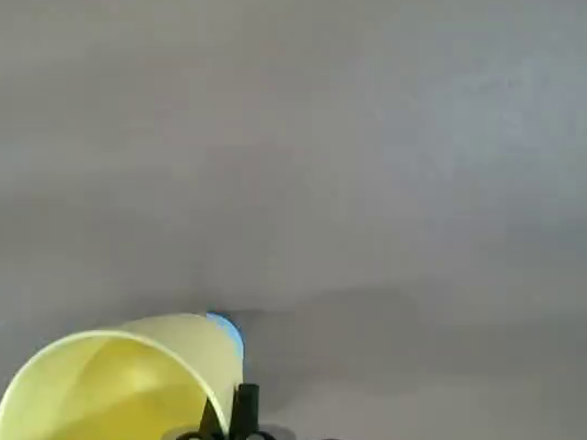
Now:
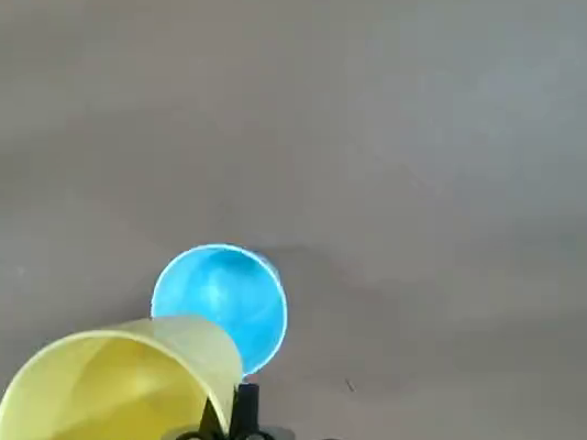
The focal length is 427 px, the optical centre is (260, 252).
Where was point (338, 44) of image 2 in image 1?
[303, 119]
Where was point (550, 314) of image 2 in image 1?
[502, 384]
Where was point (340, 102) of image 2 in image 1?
[304, 175]
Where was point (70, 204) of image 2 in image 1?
[45, 261]
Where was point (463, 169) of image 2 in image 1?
[421, 243]
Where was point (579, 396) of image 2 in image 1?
out of view
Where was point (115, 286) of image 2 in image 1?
hidden
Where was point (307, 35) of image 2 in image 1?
[273, 109]
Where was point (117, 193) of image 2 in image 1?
[89, 252]
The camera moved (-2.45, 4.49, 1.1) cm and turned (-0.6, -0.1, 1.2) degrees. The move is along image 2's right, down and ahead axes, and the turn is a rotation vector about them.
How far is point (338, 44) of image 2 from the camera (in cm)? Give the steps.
Same point in image 1: (303, 119)
Lens distortion: small
Without the rotation = (303, 119) rotated by (0.6, 0.1, -1.2) degrees = (301, 113)
Shift in y = 113 - 44 = 69 px
Pixels from centre = 113 - 252 = -139 px
Depth = (focal length * move down - pixels from centre * move ahead) / shift = (427 * 4.49 - (-139) * 1.1) / 69 = (1917.23 - (-152.9)) / 69 = 2070.13 / 69 = 30.0 cm
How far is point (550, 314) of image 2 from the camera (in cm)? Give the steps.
Same point in image 1: (502, 384)
Lens distortion: small
Without the rotation = (502, 384) rotated by (0.6, 0.1, -1.2) degrees = (505, 374)
Shift in y = 374 - 314 = 60 px
Pixels from centre = 374 - 252 = 122 px
Depth = (focal length * move down - pixels from centre * move ahead) / shift = (427 * 4.49 - 122 * 1.1) / 60 = (1917.23 - 134.2) / 60 = 1783.03 / 60 = 29.7 cm
